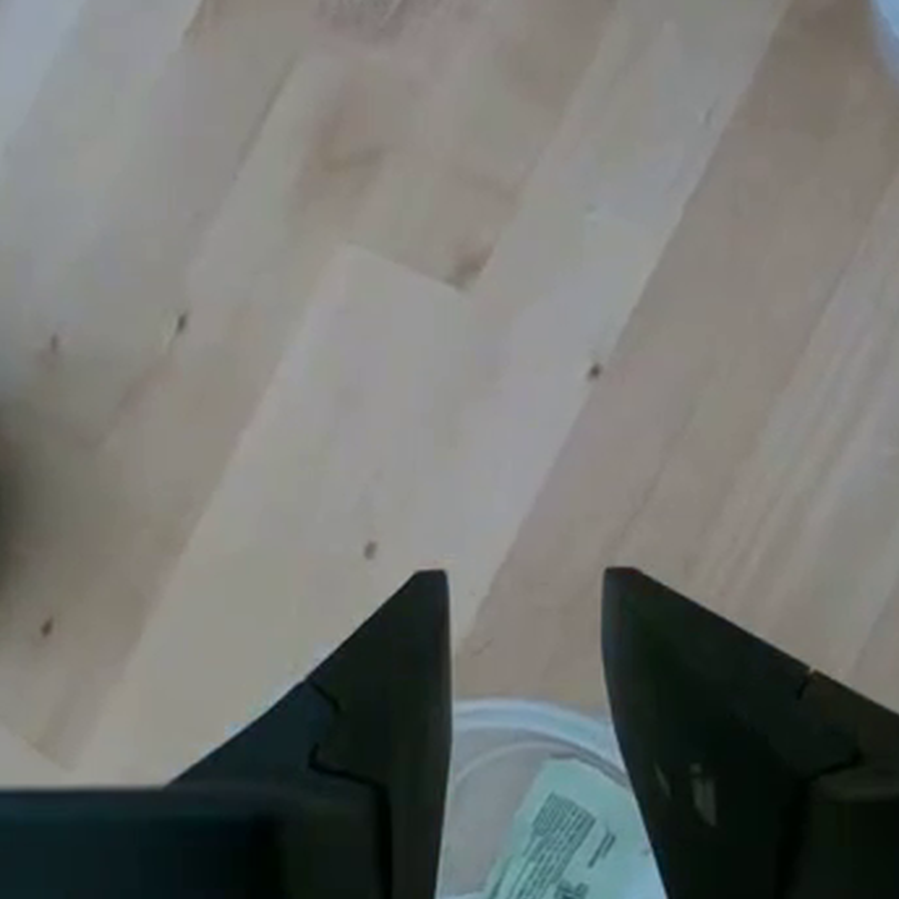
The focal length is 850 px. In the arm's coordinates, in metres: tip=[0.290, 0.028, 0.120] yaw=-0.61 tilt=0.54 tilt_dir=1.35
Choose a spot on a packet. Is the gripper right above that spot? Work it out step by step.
Packet: pixel (544, 853)
Where the gripper would land: (585, 581)
Offset right in the image: about -0.013 m
Offset up in the image: about -0.071 m
Image right, in the arm's axes = (cos(yaw), sin(yaw)) = (cos(-0.61), sin(-0.61)) = (0.820, -0.573)
Image up, in the arm's axes = (-sin(yaw), cos(yaw)) = (0.573, 0.820)
Move = offset right * image right + offset up * image up = -0.013 * (0.820, -0.573) + (-0.071) * (0.573, 0.820) = (-0.051, -0.051) m
Target = tip + move = (0.290, 0.028) + (-0.051, -0.051) = (0.239, -0.023) m
Length of the move = sqrt((-0.051)^2 + (-0.051)^2) = 0.072 m
Lined up (within 0.02 m)? 0.072 >= 0.02, so no
